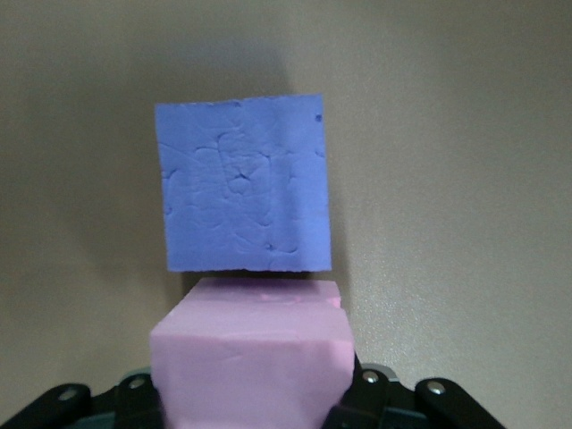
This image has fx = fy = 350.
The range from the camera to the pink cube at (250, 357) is 10 centimeters.
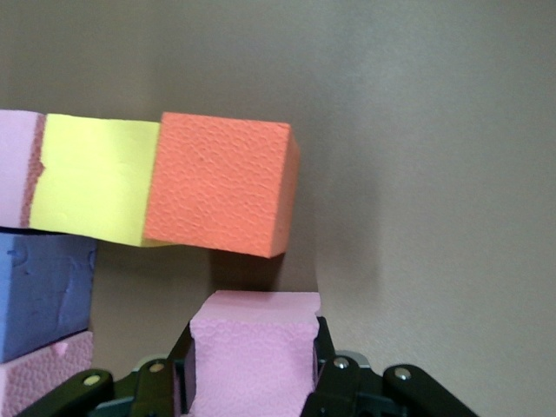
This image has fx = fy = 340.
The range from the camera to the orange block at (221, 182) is 15 centimeters.
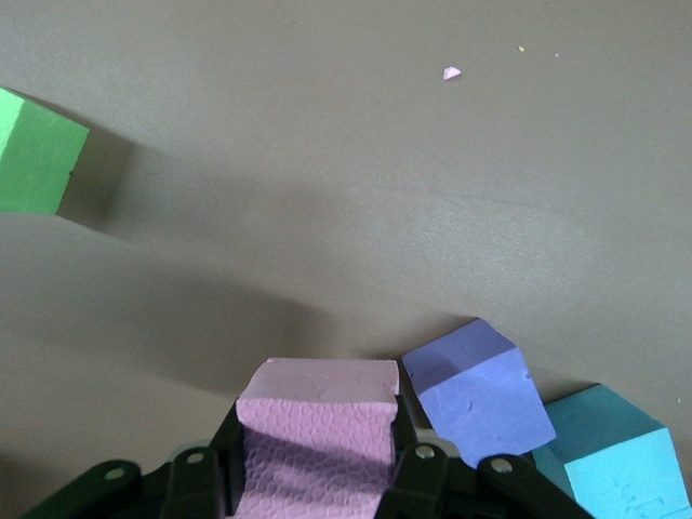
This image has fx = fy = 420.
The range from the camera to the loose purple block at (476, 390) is 23 centimeters.
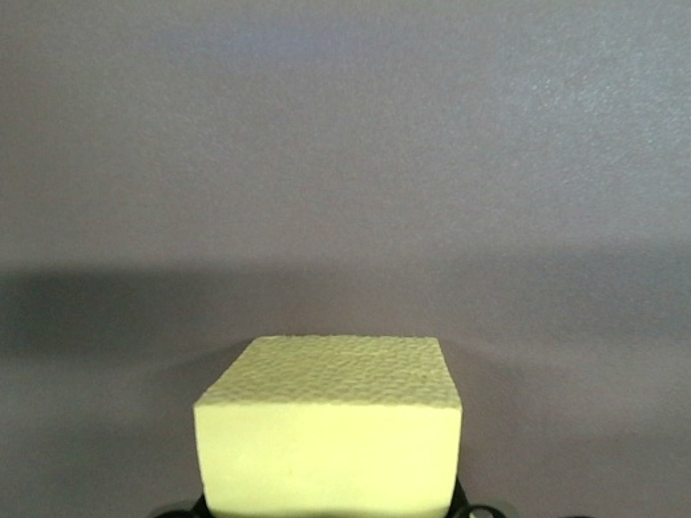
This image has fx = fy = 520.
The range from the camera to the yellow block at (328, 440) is 11 centimeters.
